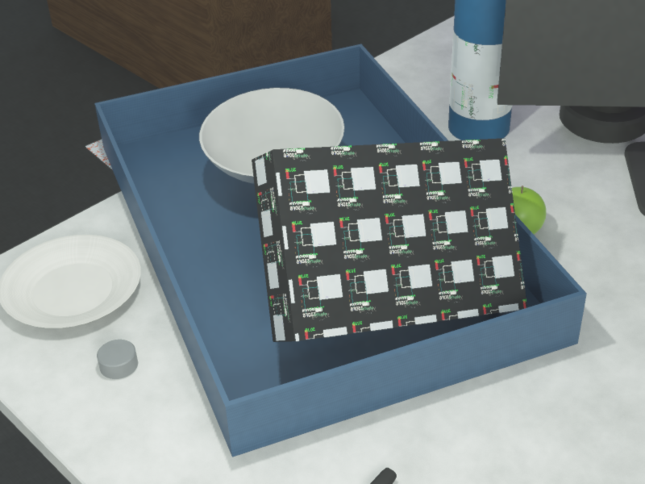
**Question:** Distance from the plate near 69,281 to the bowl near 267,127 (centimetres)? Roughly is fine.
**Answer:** 33 cm

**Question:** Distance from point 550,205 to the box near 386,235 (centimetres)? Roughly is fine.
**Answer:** 36 cm

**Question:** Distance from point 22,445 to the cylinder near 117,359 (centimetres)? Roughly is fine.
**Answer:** 87 cm

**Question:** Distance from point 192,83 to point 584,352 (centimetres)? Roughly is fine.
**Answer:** 67 cm

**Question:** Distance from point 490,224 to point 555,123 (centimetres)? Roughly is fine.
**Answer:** 43 cm

